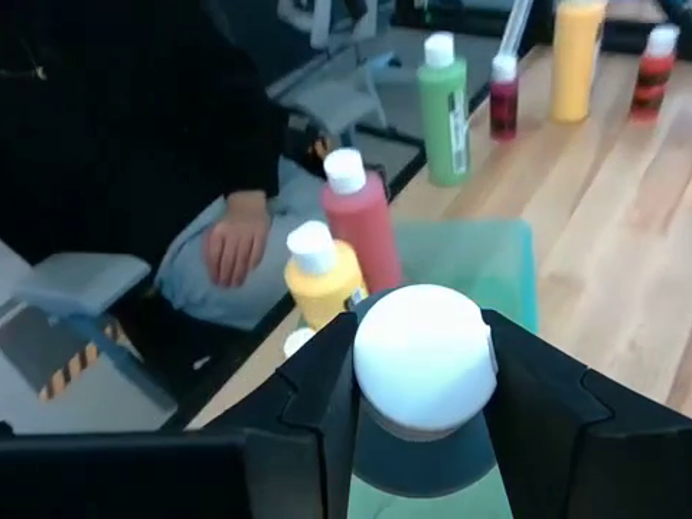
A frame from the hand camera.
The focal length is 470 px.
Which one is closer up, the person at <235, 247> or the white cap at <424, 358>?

The white cap

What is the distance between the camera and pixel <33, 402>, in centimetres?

159.8 cm

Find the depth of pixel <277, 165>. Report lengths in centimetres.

83.9 cm

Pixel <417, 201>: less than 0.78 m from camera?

Yes

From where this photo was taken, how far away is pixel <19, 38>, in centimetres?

59.2 cm

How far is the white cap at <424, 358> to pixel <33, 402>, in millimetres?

1884 mm

